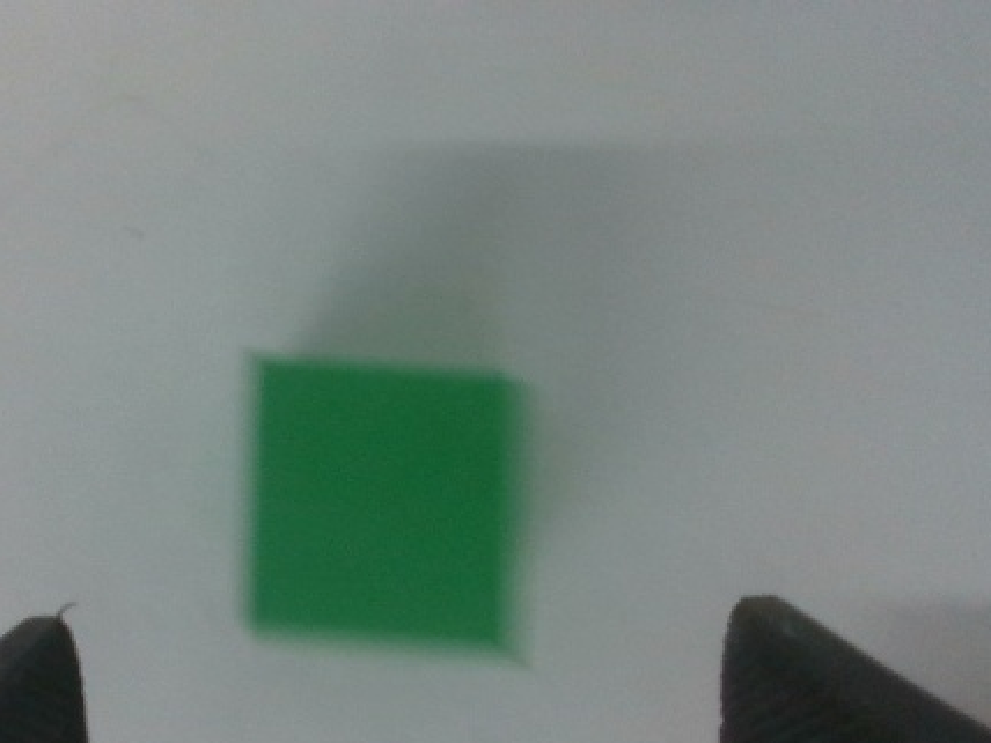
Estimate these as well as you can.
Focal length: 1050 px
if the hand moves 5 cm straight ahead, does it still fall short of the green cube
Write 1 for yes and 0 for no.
1
